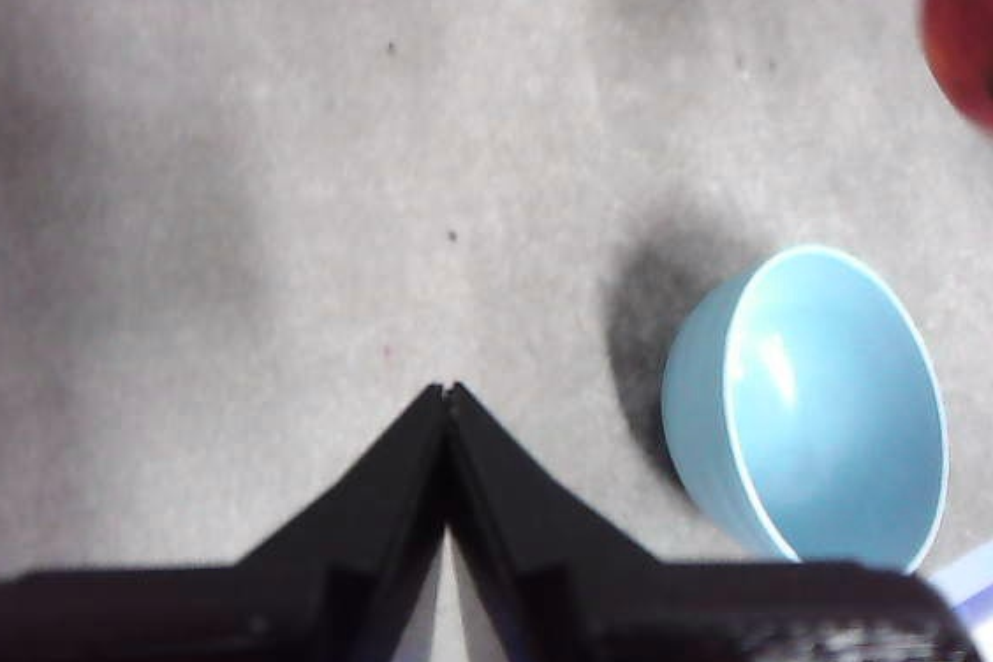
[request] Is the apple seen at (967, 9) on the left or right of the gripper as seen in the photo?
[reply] From what I can see, right.
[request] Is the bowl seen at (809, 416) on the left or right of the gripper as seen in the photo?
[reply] From what I can see, right.
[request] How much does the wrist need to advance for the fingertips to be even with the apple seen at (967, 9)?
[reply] Roughly 0.116 metres.
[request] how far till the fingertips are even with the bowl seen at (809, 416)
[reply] 0.179 metres forward.
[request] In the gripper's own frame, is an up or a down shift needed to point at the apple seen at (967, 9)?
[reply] It's up.
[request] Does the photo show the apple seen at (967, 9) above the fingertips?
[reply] Yes.
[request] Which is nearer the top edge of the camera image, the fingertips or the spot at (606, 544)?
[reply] The fingertips are closer to the top edge than the spot at (606, 544).
